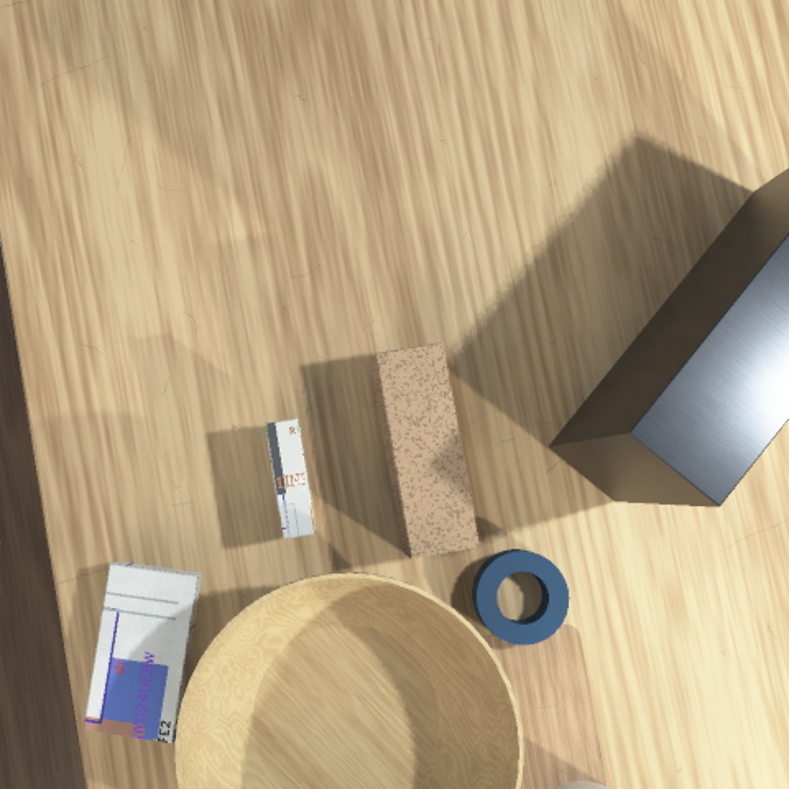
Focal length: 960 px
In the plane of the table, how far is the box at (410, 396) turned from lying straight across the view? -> ~80 deg
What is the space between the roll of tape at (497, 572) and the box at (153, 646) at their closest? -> ~6.7 inches
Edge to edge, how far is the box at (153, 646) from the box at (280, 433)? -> ~2.3 inches
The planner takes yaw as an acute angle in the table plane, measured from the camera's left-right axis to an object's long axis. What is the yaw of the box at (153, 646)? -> ~82 deg
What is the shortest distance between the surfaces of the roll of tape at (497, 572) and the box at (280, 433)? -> ~4.1 inches
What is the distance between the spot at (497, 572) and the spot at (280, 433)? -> ~6.3 inches
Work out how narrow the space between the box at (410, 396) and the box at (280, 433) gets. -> ~2.0 inches
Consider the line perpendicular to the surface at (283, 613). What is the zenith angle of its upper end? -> ~52 deg
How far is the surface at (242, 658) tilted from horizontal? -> ~50 deg
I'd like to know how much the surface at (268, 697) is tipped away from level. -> ~0 deg
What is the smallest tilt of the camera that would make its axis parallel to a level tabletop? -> ~83 deg
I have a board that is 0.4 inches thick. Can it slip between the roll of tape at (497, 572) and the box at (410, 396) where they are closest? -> yes
